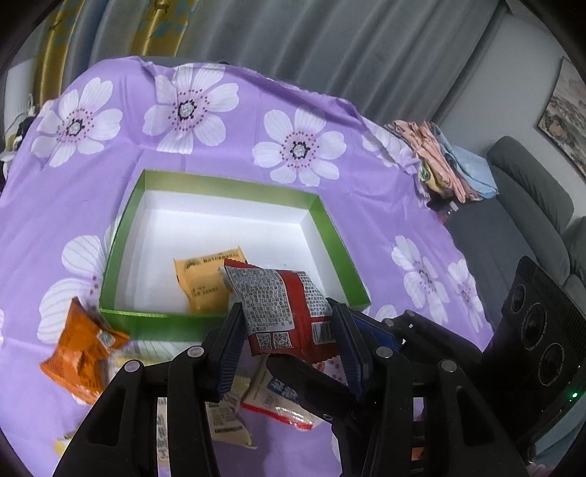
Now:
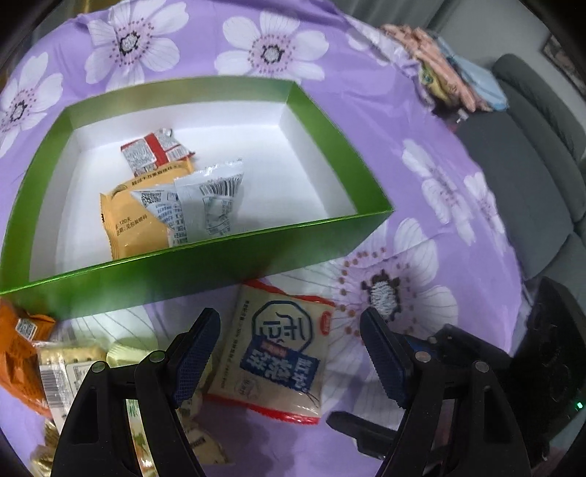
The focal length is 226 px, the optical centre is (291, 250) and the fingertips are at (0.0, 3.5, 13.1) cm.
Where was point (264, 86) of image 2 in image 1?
[295, 196]
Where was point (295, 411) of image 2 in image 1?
[296, 418]
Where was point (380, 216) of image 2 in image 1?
[361, 307]
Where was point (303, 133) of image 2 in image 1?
[317, 235]
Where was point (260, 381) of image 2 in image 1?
[278, 397]
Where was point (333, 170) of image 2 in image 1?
[334, 267]
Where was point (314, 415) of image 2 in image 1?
[308, 423]
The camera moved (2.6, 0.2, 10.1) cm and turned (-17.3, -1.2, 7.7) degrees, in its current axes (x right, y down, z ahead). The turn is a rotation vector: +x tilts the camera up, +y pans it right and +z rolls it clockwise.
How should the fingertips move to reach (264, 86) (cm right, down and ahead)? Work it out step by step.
Match in image 1: (295, 196)
Lens distortion: too large to triangulate
Depth ≈ 20.6 cm
Right of the camera ≈ -3.0 cm
Down from the camera ≈ -18.5 cm
Offset = (right, down, depth) − fingertips = (-3.0, -18.5, 20.6) − (0.0, 3.5, 13.1) = (-3.0, -22.0, 7.5) cm
Is that point where the fingertips would close? no
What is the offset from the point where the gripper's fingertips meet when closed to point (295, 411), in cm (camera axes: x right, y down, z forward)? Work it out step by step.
Match in image 1: (296, 418)
Lens distortion: too large to triangulate
Depth ≈ 11.4 cm
Right of the camera ≈ 0.2 cm
Down from the camera ≈ 9.9 cm
Offset = (right, down, depth) − fingertips = (0.2, 9.9, 11.4) − (0.0, 3.5, 13.1) = (0.2, 6.4, -1.7) cm
Is that point where the fingertips would close? no
